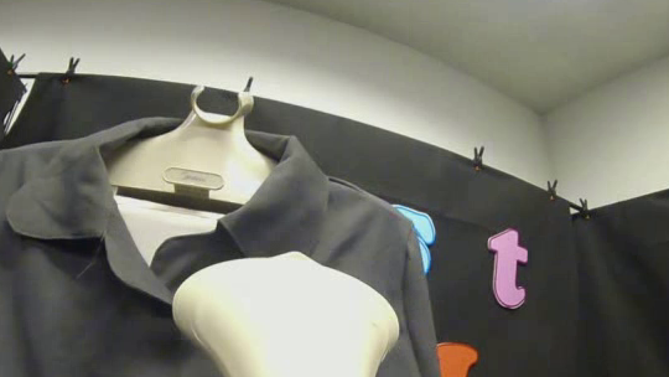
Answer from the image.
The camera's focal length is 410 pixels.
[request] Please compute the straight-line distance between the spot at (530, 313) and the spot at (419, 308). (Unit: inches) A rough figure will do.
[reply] roughly 43 inches
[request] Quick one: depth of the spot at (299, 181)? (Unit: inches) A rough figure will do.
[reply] roughly 13 inches
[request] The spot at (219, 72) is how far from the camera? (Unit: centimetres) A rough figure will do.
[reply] roughly 190 centimetres
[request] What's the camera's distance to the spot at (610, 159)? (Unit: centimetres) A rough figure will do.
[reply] roughly 212 centimetres
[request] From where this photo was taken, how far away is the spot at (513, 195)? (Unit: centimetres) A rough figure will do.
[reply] roughly 143 centimetres
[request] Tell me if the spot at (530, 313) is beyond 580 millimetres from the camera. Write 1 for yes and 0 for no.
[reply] 1
